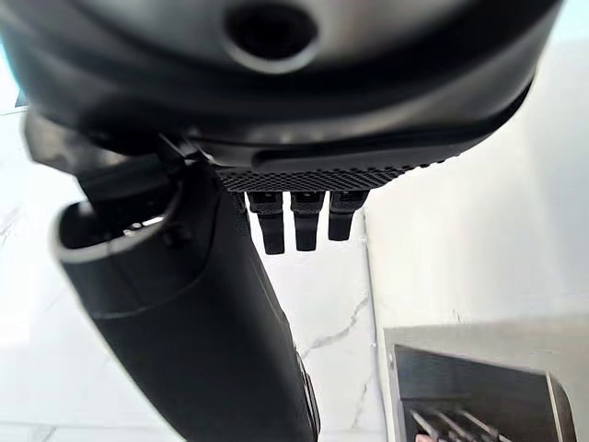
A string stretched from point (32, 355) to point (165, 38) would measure 30 inches.
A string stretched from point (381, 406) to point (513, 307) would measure 15 inches.
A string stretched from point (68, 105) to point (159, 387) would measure 2 inches.
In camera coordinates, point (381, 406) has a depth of 18 inches.
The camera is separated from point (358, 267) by 21 inches.
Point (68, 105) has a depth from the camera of 2 inches.
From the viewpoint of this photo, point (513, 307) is 7 inches away.
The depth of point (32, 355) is 21 inches.
